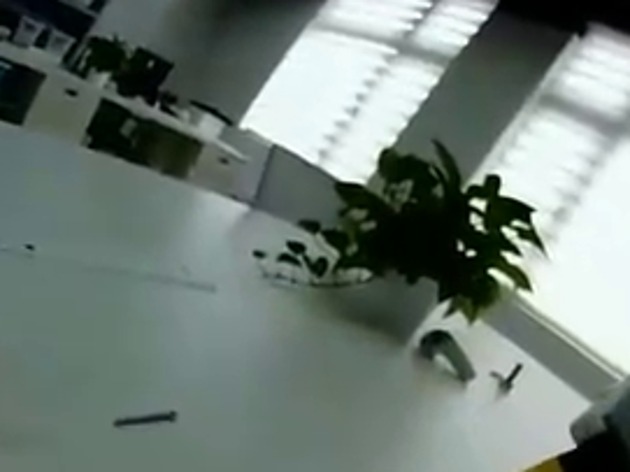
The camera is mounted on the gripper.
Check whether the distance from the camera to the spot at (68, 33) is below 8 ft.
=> no
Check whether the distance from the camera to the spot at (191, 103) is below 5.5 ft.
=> no
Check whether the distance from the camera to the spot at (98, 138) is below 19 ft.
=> yes
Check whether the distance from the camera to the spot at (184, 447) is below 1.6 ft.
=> yes
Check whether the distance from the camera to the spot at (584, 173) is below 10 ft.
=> yes
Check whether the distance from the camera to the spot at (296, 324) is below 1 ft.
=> no
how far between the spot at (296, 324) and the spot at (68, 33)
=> approx. 16.8 ft
